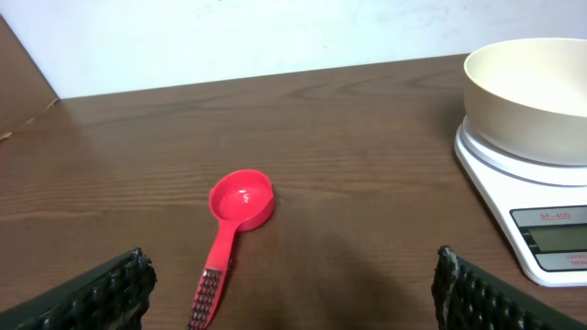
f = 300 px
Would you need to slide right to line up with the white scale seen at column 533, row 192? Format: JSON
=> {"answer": true}
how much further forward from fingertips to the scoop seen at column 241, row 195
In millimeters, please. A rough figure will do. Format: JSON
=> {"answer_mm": 207}
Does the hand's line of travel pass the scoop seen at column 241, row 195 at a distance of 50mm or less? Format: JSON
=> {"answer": false}
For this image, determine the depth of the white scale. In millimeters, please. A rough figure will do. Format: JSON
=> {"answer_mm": 266}
